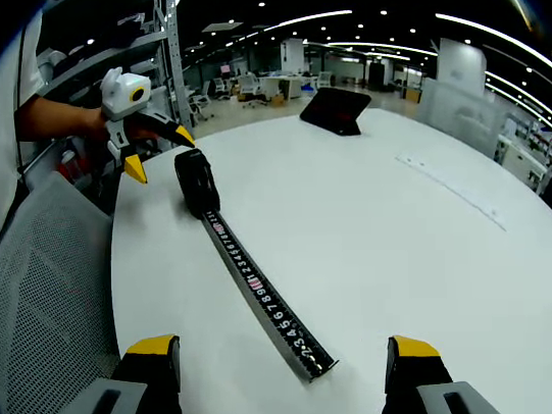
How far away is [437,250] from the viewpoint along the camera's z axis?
0.710 ft

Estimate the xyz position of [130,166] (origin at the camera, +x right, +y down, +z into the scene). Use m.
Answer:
(-0.211, -0.064, 0.258)

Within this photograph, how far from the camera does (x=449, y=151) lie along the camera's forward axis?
47.9 cm

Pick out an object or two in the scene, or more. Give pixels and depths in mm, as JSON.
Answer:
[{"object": "case", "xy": [195, 180], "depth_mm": 279}]

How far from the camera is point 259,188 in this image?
1.118 feet

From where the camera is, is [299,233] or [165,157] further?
[165,157]

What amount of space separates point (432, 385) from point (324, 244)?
0.644 ft

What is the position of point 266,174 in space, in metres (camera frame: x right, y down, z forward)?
(-0.016, -0.056, 0.372)

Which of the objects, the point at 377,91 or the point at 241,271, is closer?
the point at 241,271

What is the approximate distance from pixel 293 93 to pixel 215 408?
4.961 metres

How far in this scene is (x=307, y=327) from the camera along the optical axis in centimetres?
16.5

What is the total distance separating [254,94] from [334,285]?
507.6 centimetres

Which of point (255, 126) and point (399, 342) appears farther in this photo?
point (255, 126)

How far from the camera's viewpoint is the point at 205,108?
4536 mm

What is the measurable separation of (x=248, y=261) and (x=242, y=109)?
4.335 meters

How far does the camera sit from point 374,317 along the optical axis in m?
0.165

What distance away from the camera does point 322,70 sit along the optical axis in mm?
5142

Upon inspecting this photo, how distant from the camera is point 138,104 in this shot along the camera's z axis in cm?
27.7
